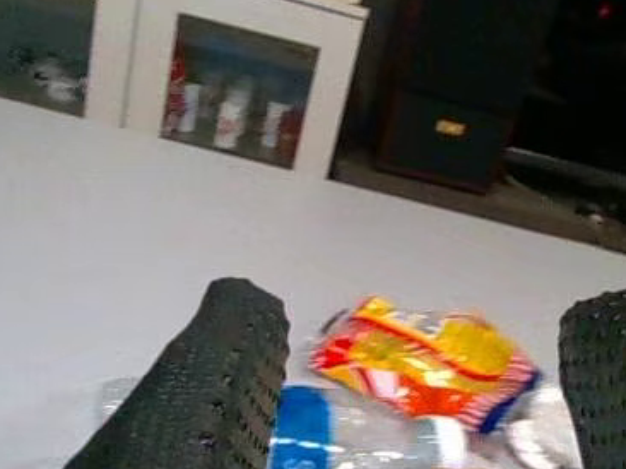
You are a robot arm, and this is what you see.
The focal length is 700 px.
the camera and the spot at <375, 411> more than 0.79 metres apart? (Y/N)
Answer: N
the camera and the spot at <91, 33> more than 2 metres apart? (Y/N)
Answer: N
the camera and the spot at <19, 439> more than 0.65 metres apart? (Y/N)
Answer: N
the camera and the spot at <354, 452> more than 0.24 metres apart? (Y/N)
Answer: Y
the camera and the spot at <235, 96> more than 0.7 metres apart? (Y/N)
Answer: Y
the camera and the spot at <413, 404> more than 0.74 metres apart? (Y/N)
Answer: N
